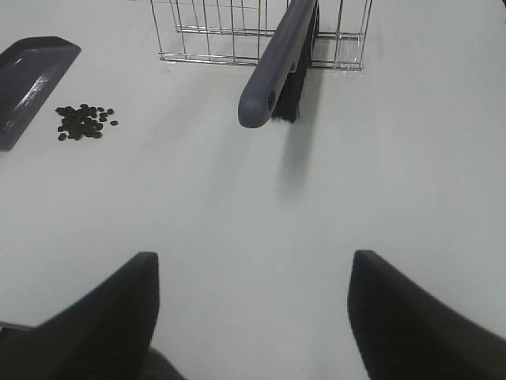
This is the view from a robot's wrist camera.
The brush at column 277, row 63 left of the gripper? no
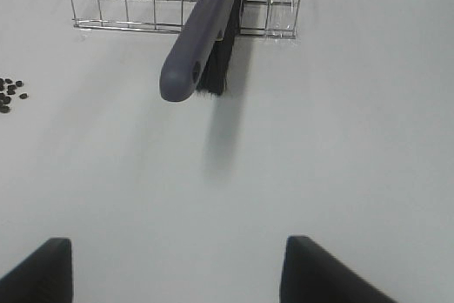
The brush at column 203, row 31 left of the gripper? no
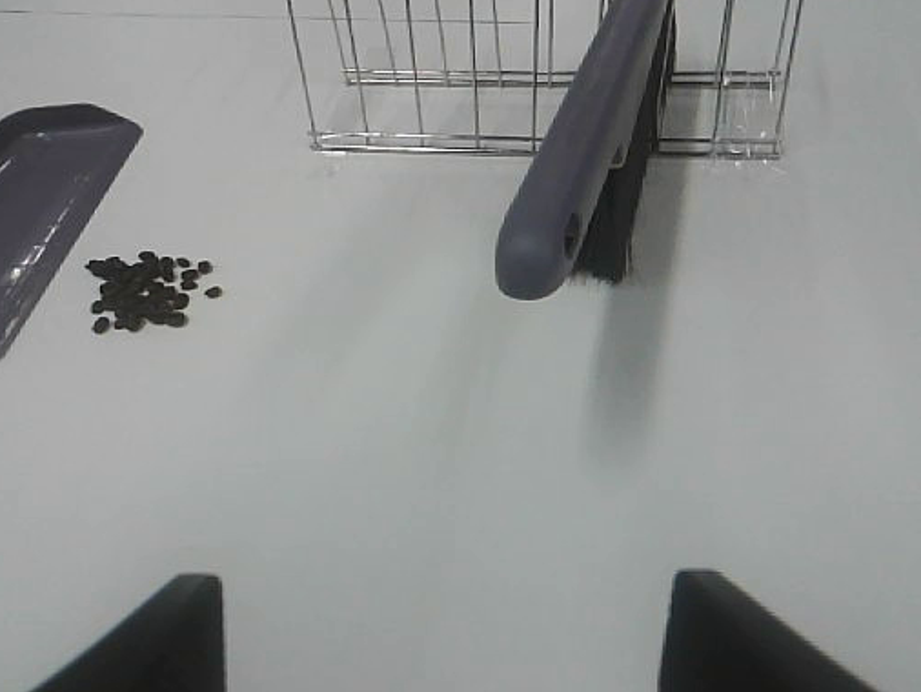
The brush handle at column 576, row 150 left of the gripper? no
